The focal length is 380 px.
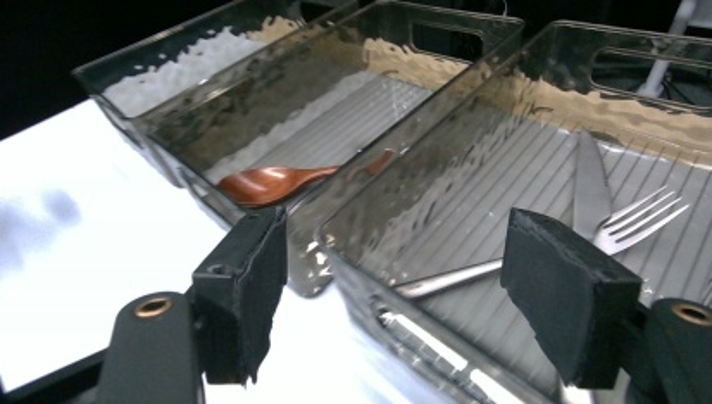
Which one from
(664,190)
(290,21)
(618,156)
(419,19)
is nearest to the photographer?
(664,190)

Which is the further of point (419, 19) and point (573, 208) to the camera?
point (419, 19)

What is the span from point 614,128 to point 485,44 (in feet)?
0.411

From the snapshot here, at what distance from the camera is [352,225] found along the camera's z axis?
0.196 metres

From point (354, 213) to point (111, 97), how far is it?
35.2 centimetres

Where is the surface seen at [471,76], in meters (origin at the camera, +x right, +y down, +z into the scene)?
(0.079, -0.086, 0.256)

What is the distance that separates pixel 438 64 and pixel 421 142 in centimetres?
19.5

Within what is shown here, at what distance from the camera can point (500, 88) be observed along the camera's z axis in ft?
0.871

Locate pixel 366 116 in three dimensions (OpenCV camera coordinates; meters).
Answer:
(0.010, -0.084, 0.369)

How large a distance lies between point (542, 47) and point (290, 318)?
0.884 ft

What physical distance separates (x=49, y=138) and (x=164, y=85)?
161 mm

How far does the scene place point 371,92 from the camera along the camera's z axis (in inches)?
15.68

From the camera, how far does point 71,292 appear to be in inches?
10.94

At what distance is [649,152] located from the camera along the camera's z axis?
0.903 feet

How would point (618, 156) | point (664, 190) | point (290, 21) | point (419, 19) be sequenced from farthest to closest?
1. point (290, 21)
2. point (419, 19)
3. point (618, 156)
4. point (664, 190)

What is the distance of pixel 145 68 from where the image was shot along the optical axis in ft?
1.352

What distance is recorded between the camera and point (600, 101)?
29.0 cm

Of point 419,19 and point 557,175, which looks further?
point 419,19

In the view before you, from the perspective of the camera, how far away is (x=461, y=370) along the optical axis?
15.0cm

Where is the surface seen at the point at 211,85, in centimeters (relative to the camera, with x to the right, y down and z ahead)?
(-12.2, -9.8, 31.7)

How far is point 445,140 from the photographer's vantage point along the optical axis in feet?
0.766

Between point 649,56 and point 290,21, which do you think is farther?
point 290,21

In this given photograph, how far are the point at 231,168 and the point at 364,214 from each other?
18.6 cm
